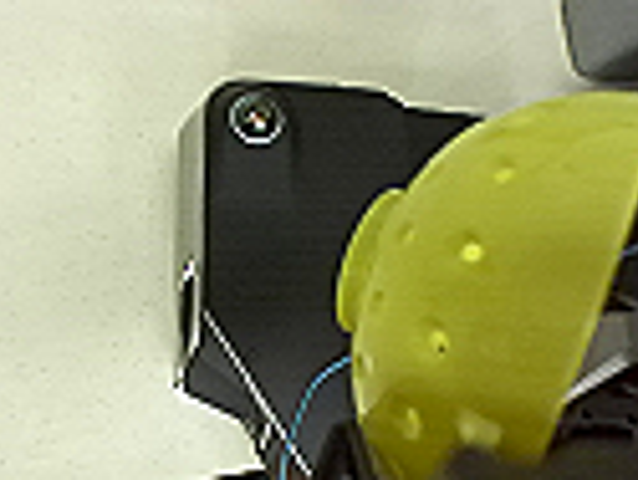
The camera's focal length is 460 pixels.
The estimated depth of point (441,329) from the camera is 104 millimetres.
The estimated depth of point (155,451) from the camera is 687 millimetres.
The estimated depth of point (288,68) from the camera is 844 millimetres.
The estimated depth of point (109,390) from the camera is 685 millimetres.
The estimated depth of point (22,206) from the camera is 694 millimetres.
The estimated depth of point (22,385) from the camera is 662 millimetres.
